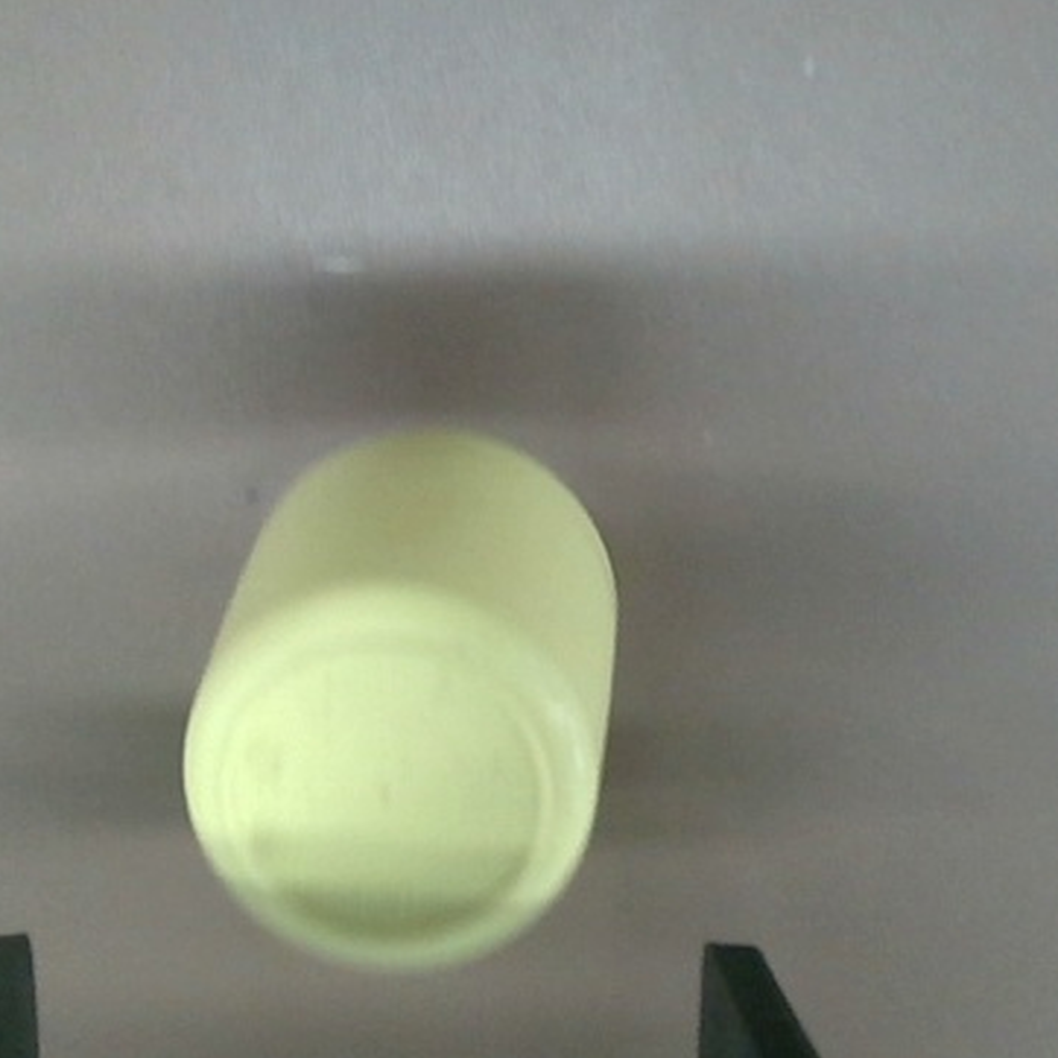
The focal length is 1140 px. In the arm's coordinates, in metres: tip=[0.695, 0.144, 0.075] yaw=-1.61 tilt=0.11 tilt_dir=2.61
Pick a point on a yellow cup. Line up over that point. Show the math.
Yellow cup: at (398, 720)
Spot straight below the gripper: (380, 968)
Error right in the picture: about 0.004 m
Error up in the picture: about 0.040 m
Picture right, in the arm's axes = (cos(yaw), sin(yaw)) = (cos(-1.61), sin(-1.61)) = (-0.039, -0.999)
Picture up, in the arm's axes = (-sin(yaw), cos(yaw)) = (0.999, -0.039)
Move = error right * picture right + error up * picture up = 0.004 * (-0.039, -0.999) + 0.040 * (0.999, -0.039) = (0.040, -0.006) m
Target = tip + move = (0.695, 0.144) + (0.040, -0.006) = (0.735, 0.138) m
Length of the move = sqrt(0.040^2 + (-0.006)^2) = 0.040 m
Lined up before moving (within 0.02 m)? 0.040 >= 0.02, so no
